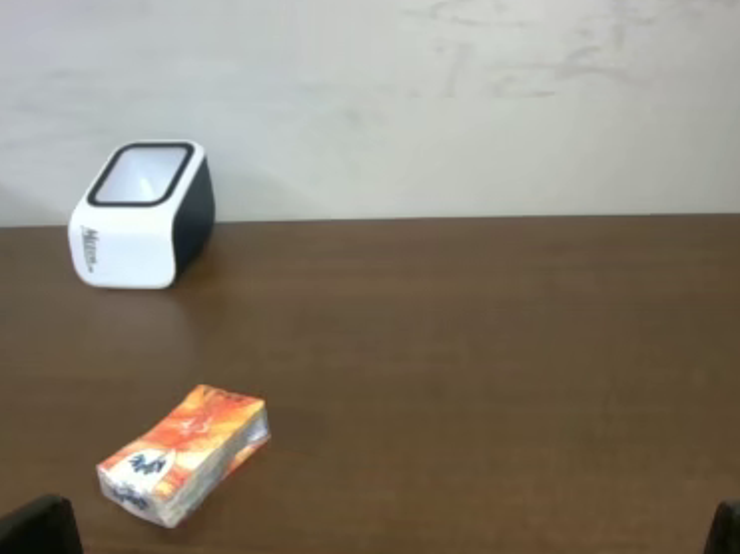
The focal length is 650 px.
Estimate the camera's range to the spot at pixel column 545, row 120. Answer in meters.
It's roughly 0.588m from the lens.
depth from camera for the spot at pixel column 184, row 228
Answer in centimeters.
It's roughly 53.7cm from the lens.
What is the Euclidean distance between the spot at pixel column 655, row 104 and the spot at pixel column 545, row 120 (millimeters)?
It comes to 97mm.
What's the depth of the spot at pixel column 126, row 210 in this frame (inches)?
Its depth is about 20.4in.
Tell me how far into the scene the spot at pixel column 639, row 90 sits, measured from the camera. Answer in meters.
Its depth is about 0.569m.
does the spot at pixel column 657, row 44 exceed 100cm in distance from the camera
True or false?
false
